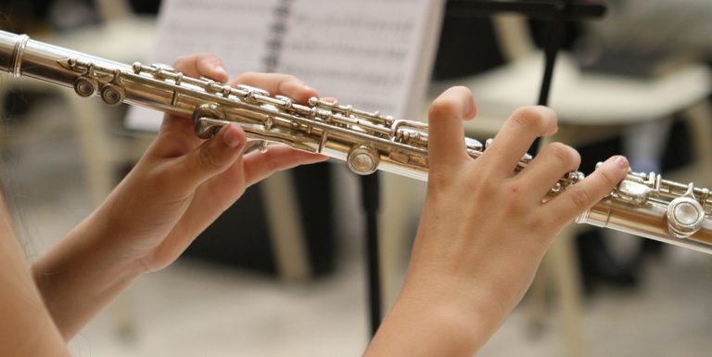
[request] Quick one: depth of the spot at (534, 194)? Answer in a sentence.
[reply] The picture puts the spot at (534, 194) at a depth of 88.4 cm.
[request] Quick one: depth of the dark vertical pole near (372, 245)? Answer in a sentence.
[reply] The picture puts the dark vertical pole near (372, 245) at a depth of 129.5 cm.
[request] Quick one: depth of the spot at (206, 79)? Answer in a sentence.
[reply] The picture puts the spot at (206, 79) at a depth of 103.5 cm.
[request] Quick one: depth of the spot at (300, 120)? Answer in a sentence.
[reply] The picture puts the spot at (300, 120) at a depth of 100.7 cm.
